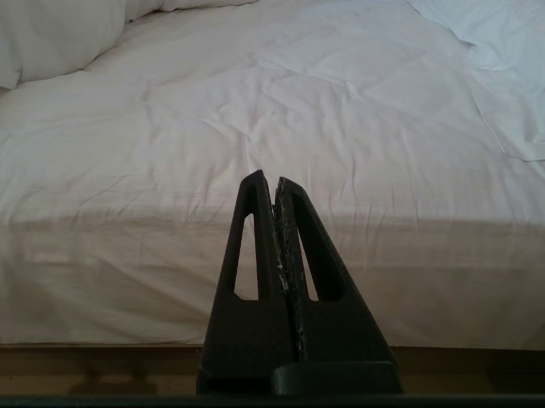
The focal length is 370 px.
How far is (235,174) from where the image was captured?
419mm

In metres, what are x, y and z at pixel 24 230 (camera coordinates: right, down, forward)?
(-0.287, 0.030, 0.403)

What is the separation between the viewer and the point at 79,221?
1.319 ft

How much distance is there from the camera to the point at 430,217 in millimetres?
404

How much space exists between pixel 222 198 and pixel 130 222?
0.354 ft

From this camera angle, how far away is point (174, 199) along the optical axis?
40.1 cm

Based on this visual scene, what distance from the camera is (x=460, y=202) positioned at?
0.408m

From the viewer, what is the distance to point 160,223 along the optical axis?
15.80 inches

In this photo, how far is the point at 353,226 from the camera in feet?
1.319

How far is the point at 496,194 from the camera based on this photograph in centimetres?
41.5

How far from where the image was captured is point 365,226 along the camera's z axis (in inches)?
15.85

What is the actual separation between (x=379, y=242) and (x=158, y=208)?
0.805ft

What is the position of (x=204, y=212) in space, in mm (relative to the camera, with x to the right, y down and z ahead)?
(-75, 9, 399)

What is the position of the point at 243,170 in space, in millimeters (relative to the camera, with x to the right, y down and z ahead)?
(-35, -38, 423)
